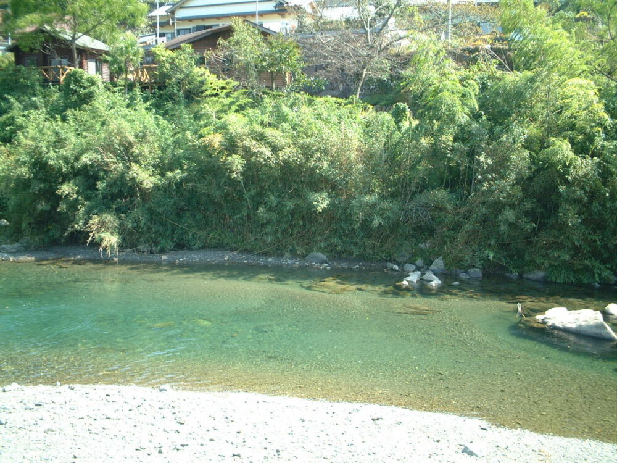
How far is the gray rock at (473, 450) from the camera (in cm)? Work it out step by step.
Edges: (462, 448), (487, 451)
True span ≈ 27.2 cm
Span in the image = sqrt((487 - 462)^2 + (451 - 448)^2) = 25 px
Focal length ≈ 490 px
Distance from the camera = focal length * true span / span in the image = 490 * 27.2 / 25 = 533.1 cm
